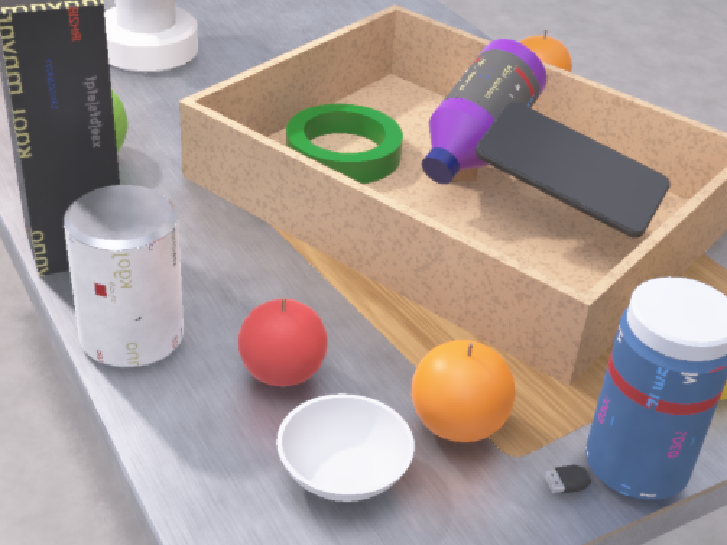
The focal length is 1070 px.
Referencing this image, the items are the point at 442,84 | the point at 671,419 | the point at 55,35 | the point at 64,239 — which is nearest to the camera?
the point at 671,419

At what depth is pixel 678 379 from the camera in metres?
0.614

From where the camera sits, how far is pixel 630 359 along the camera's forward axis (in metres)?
0.628

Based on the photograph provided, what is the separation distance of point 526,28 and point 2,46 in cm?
225.3

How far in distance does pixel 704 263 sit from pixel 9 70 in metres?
0.570

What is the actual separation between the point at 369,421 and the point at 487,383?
8.4 cm

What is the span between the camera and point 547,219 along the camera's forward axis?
0.932 meters

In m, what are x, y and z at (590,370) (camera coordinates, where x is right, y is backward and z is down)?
(0.167, -0.780, 0.072)

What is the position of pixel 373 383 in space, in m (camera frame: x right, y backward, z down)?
(0.007, -0.754, 0.079)

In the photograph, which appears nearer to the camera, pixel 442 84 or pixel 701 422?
pixel 701 422

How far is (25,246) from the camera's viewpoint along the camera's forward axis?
2.812ft

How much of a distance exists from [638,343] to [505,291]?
0.155m

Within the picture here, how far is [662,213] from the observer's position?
951mm

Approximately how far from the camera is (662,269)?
82.8 cm

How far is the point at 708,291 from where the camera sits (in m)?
0.641

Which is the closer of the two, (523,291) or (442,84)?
(523,291)

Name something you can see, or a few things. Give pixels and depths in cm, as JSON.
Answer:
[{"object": "plug", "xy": [567, 479], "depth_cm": 68.1}, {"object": "phone", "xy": [574, 169], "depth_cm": 86.6}, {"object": "bowl", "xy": [344, 447], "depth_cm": 69.8}, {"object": "jar", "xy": [662, 386], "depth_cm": 62.0}]

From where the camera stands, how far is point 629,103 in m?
0.967
